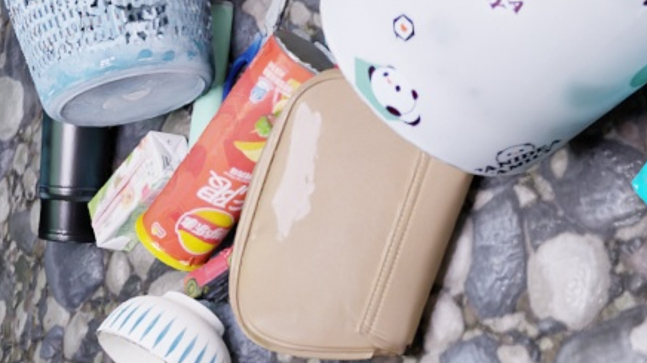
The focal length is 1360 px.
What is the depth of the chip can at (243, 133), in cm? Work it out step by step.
Opposite edges: (314, 43), (161, 262)
Real span parallel to the image plane ≈ 22.0 cm
Apparent span = √((314 - 161)² + (262 - 43)²) = 267 px
Depth = focal length × real span / apparent span = 1360 × 22.0 / 267 = 112.1 cm
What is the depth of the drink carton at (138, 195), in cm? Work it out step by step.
Opposite edges: (163, 131), (99, 247)
Real span parallel to the image plane ≈ 12.3 cm
Apparent span = √((163 - 99)² + (247 - 131)²) = 132 px
Depth = focal length × real span / apparent span = 1360 × 12.3 / 132 = 126.7 cm
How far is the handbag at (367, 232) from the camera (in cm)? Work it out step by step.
Opposite edges: (351, 85), (255, 343)
Real span parallel to the image plane ≈ 19.5 cm
Apparent span = √((351 - 255)² + (343 - 85)²) = 275 px
Depth = focal length × real span / apparent span = 1360 × 19.5 / 275 = 96.4 cm
